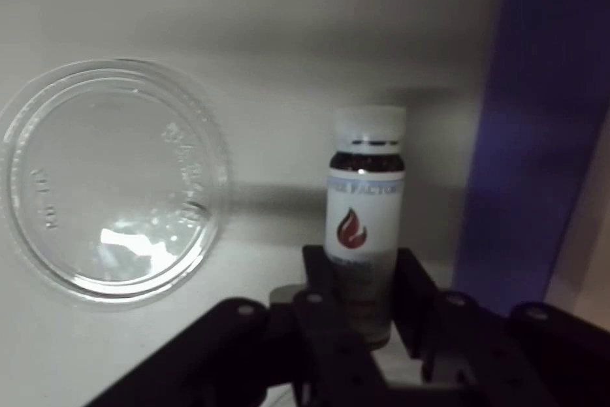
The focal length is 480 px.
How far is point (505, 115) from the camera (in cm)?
22.9
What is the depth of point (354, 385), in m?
0.09
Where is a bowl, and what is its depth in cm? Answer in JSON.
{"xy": [107, 174], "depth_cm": 24.3}
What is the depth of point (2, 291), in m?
0.25
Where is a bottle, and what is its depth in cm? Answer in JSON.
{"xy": [364, 217], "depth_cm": 14.9}
